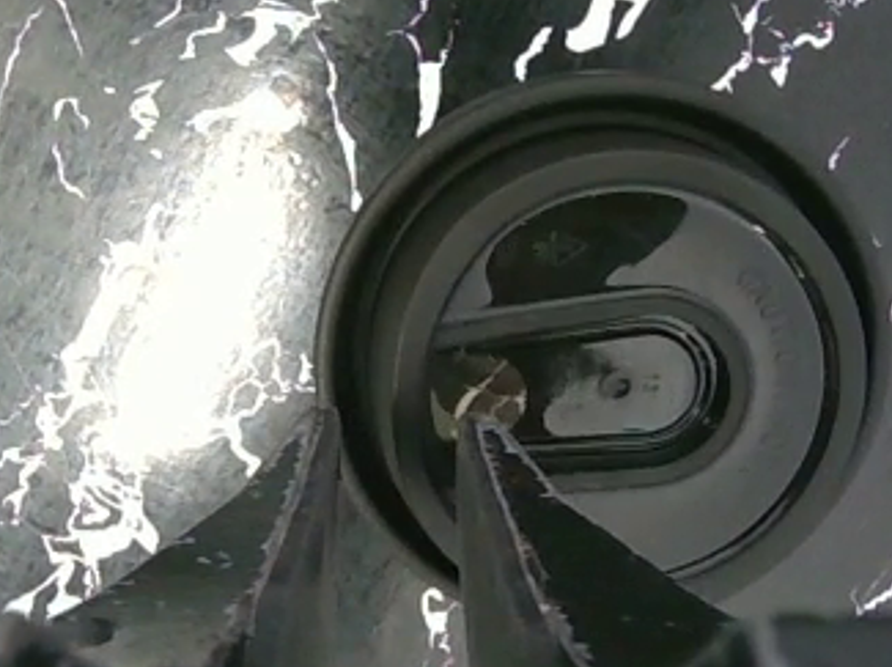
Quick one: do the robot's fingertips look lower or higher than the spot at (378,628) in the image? higher
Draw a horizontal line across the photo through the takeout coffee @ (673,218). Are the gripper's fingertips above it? no
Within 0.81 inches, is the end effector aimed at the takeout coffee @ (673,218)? no
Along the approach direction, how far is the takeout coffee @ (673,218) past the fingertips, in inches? 1.0 inches
